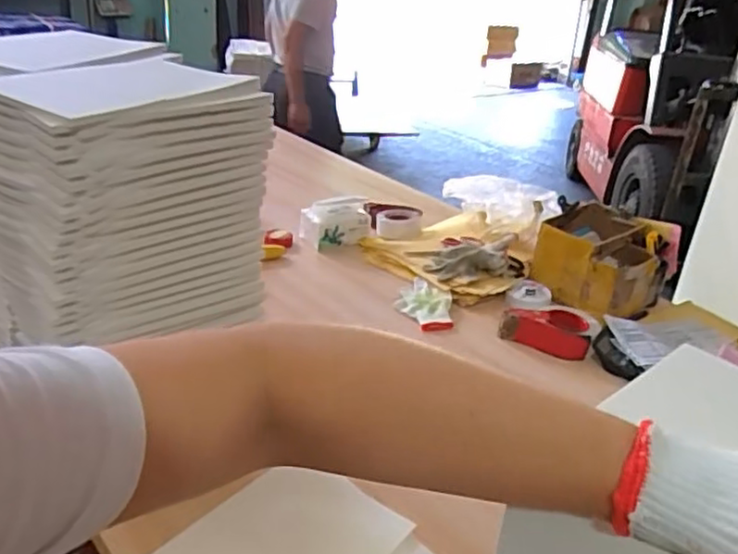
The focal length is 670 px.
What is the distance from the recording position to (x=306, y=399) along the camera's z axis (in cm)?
32.9

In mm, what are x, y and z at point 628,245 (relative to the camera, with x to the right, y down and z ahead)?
(518, -64, 1340)

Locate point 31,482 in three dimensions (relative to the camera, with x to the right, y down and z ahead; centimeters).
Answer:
(-12.5, 7.6, 24.9)

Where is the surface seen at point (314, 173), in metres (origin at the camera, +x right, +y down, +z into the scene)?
(-0.163, -0.309, 2.003)

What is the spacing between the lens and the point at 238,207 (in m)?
0.833

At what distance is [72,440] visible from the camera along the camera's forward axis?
26.4cm

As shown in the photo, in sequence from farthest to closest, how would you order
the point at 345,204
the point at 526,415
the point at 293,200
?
the point at 293,200, the point at 345,204, the point at 526,415

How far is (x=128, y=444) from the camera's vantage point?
27.8cm

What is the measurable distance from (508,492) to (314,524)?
47.4 cm

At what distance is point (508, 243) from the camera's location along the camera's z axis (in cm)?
146.8

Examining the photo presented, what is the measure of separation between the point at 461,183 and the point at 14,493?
4.924ft

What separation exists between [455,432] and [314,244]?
3.990ft

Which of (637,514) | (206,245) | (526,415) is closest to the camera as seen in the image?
(637,514)

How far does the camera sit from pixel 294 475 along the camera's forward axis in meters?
0.812

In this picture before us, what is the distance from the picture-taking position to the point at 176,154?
737 mm

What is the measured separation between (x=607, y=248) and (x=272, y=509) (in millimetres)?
870

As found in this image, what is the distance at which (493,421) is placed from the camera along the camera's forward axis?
310 mm

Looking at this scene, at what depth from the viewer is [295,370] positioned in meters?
0.332

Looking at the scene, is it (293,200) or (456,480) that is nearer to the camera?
(456,480)

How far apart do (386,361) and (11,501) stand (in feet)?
0.550

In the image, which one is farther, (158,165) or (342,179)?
(342,179)

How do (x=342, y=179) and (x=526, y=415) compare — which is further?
(x=342, y=179)

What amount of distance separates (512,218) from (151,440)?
52.06 inches
